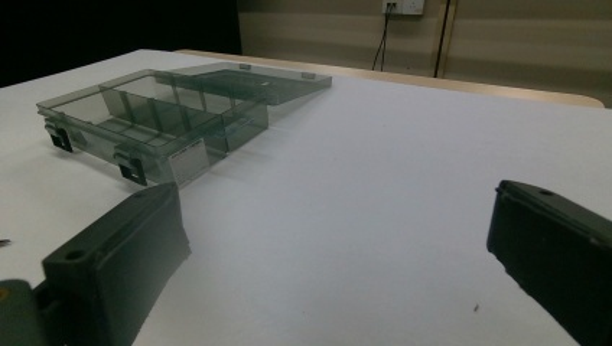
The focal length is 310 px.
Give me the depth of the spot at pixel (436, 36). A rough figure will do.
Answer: approximately 52in
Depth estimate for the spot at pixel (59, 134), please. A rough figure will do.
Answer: approximately 12in
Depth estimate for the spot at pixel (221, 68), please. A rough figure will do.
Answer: approximately 20in
